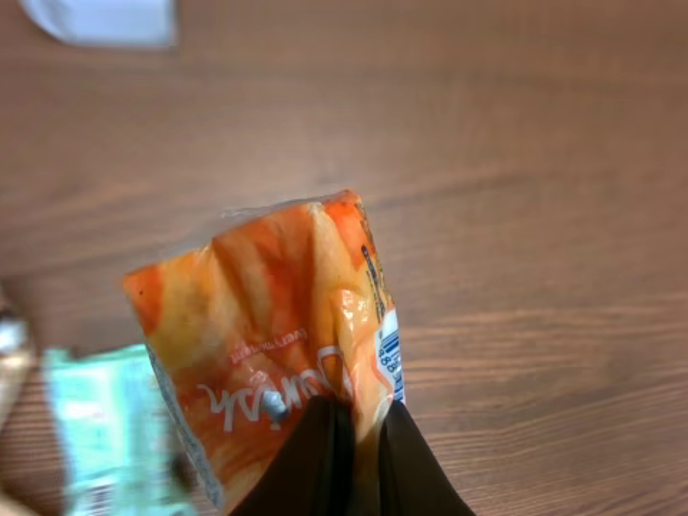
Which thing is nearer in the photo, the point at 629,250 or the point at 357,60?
the point at 357,60

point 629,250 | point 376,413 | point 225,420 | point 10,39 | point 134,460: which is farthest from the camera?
point 629,250

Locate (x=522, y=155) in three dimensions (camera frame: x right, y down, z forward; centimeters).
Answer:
(15.8, -9.1, 40.8)

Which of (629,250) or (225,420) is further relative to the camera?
(629,250)

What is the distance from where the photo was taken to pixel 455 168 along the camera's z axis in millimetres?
393

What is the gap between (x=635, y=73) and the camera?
0.448 metres

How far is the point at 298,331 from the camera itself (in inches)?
3.75

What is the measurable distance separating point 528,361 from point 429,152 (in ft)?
0.635

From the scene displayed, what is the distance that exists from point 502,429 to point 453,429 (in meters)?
0.043

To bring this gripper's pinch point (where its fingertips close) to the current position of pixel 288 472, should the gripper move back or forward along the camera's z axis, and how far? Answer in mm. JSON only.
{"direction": "back", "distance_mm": 31}

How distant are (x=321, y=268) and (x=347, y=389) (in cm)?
2.3

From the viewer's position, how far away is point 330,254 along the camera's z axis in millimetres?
88

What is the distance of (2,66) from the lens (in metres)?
0.331

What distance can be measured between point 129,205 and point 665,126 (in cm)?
49.1

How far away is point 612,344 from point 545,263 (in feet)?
0.313

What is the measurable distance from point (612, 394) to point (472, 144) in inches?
9.83

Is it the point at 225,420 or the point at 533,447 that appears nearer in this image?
the point at 225,420

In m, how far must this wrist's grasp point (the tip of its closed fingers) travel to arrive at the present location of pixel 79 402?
0.258

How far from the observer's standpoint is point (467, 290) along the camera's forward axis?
0.380 m

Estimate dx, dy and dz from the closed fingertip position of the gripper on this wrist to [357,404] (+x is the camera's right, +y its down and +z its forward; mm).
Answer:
(1, -8, -13)

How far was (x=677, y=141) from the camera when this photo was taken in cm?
44.8

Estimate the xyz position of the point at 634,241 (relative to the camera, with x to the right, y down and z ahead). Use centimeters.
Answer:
(26.9, -1.5, 42.1)

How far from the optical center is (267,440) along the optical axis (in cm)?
9.9

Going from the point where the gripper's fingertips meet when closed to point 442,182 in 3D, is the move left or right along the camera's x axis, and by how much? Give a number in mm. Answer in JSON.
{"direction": "right", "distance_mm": 81}

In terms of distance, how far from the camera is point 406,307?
36.8 cm

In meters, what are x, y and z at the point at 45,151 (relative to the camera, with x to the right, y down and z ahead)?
(-0.209, -0.075, 0.329)

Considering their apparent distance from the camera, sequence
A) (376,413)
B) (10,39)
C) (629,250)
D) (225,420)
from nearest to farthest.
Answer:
(376,413)
(225,420)
(10,39)
(629,250)
